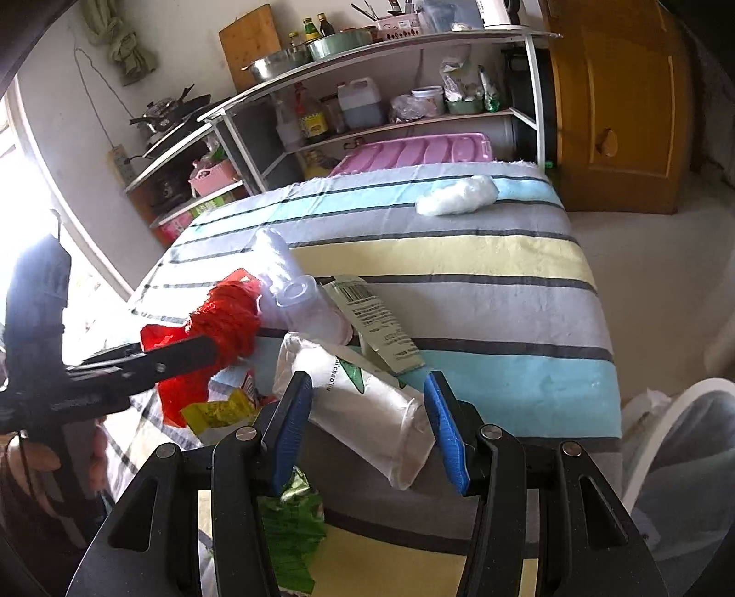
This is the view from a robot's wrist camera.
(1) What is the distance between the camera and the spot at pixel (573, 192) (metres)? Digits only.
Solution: 0.831
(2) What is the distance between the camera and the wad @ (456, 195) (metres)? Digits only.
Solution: 0.214
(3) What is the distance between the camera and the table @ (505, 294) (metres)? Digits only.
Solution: 0.161
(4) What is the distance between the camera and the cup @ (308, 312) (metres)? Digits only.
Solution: 0.165
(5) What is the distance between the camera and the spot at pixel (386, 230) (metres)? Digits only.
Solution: 0.243
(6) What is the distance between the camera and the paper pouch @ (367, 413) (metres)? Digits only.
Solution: 0.107
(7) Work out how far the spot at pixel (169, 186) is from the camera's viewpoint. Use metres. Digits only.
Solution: 1.014
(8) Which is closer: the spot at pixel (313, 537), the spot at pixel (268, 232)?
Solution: spot at pixel (313, 537)
